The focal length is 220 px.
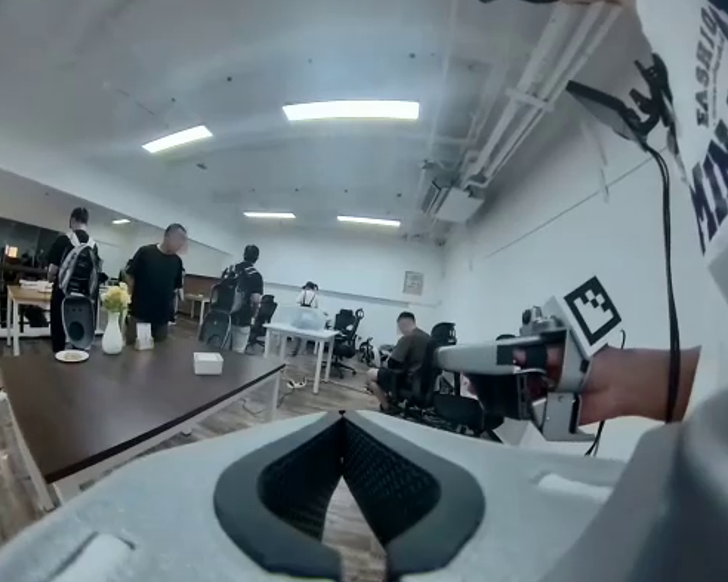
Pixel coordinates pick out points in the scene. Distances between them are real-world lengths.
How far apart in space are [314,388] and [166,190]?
4.648m

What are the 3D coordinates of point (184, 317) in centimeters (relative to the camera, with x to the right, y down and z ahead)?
(-520.3, 72.9, 532.7)

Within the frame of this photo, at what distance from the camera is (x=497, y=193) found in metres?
2.784

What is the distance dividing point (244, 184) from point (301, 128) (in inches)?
86.41

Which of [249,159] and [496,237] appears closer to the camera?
[496,237]

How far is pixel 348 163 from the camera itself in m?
3.377

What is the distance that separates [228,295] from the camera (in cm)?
201.2

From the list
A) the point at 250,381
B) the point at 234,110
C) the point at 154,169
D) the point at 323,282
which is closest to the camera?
the point at 250,381

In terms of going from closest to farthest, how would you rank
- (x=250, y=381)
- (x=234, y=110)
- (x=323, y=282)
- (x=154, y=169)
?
(x=250, y=381)
(x=234, y=110)
(x=154, y=169)
(x=323, y=282)

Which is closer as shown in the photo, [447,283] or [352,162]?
[352,162]

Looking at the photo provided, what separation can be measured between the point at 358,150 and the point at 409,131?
2.710 feet

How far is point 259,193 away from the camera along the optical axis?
449.4 centimetres

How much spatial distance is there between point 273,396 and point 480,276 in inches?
125.89

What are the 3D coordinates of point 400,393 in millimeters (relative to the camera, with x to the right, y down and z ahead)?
(365, 995, 2055)

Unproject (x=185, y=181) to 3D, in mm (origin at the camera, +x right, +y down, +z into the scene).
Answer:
(-3718, -2396, 3680)

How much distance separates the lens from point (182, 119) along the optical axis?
2.261 metres

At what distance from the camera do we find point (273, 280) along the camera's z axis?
5.483 metres

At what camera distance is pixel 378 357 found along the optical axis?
4537mm

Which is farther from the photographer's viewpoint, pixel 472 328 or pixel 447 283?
pixel 447 283

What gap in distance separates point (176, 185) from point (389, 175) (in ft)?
13.890

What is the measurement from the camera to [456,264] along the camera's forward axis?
4401 millimetres

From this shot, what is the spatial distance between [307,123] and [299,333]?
2.813m

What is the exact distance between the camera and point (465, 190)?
278.0 centimetres
